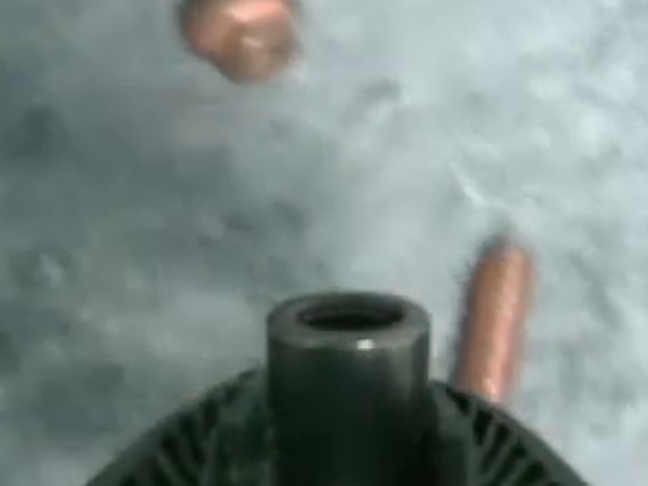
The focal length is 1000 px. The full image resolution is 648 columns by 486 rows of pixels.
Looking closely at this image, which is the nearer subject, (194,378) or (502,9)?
(194,378)

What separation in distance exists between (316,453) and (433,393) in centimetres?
1.8

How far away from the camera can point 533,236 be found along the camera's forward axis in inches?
6.92

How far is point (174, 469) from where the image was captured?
0.354ft

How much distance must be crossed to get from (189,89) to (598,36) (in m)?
0.08

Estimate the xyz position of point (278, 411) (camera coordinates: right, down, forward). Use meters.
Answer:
(-0.005, 0.019, 0.116)

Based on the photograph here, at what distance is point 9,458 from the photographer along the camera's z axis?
15.6 centimetres

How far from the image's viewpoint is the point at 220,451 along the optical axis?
11.2 centimetres

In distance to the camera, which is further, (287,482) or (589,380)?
(589,380)

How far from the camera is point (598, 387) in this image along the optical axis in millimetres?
170

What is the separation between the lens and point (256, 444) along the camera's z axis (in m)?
0.12

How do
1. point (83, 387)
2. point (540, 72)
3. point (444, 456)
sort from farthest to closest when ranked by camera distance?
point (540, 72)
point (83, 387)
point (444, 456)

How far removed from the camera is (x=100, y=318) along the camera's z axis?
6.38 inches

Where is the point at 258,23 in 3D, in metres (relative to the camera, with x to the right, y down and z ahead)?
(-0.011, -0.036, 0.166)

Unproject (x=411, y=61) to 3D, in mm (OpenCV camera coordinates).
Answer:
(16, -33, 181)

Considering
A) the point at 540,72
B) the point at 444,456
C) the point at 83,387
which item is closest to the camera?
the point at 444,456

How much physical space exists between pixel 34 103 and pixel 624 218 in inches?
4.12

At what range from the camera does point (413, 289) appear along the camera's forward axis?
0.558 feet

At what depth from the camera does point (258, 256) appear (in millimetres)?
168

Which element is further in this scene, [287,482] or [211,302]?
[211,302]

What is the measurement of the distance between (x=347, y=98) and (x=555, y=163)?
0.04 m

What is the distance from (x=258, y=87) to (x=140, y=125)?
2.1cm

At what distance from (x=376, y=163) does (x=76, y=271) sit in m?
0.05
